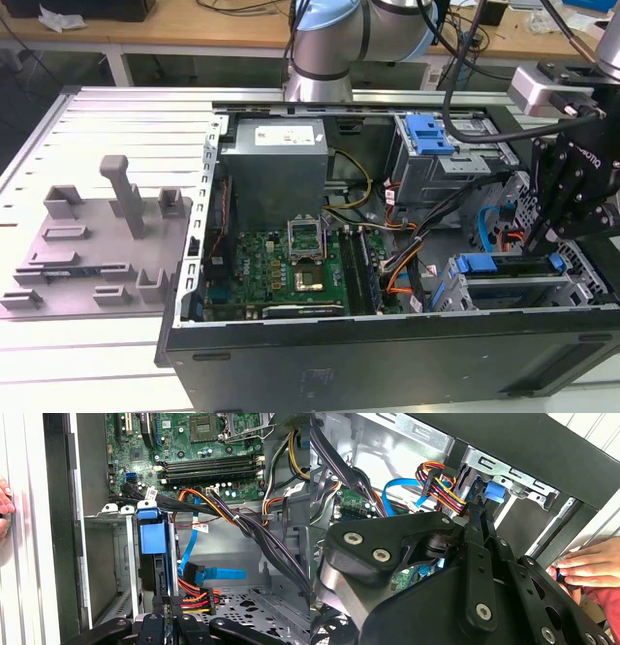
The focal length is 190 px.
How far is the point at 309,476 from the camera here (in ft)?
0.83

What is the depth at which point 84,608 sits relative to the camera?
168mm

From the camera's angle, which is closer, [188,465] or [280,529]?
[280,529]

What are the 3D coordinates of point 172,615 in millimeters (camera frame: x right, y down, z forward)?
(12, 56, 127)

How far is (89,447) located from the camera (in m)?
0.24

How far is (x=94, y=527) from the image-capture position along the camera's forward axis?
9.71 inches

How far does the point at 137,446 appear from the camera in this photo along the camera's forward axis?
313 mm

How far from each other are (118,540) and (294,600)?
0.876 feet

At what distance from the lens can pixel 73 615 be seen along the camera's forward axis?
162 mm

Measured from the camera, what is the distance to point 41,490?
35.1 cm

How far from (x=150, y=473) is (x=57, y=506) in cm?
18.0

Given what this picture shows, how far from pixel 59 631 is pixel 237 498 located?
28.8 centimetres

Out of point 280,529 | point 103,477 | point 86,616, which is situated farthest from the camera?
point 103,477

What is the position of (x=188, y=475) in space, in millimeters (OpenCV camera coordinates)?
(53, -87, 297)

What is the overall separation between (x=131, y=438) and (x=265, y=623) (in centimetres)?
31.8

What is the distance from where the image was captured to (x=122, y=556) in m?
0.33

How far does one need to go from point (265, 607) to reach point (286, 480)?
0.20m

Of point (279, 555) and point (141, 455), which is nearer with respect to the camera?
point (279, 555)

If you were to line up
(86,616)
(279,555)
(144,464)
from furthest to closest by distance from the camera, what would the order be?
(144,464) → (279,555) → (86,616)

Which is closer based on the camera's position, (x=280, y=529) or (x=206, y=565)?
(x=280, y=529)

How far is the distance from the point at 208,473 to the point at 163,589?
7.85 inches

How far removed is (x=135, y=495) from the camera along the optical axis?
0.832 feet

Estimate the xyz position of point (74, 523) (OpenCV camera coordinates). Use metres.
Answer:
(-0.068, -0.007, 0.166)
